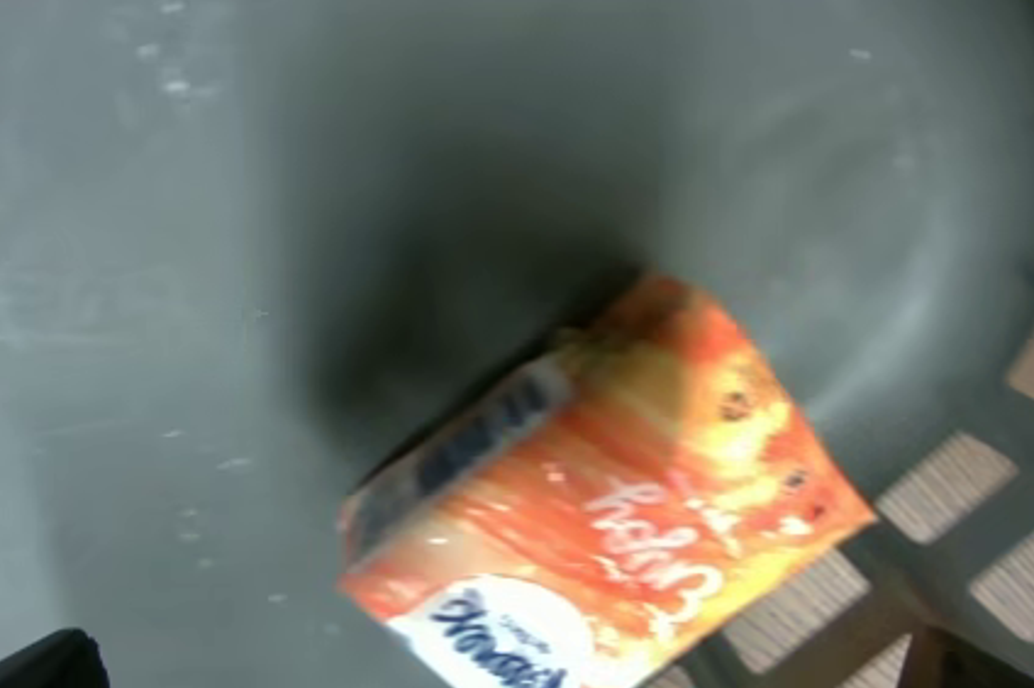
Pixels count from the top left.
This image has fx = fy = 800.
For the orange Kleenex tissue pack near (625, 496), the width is 0.07 metres.
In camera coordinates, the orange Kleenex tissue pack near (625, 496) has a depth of 0.12 metres.
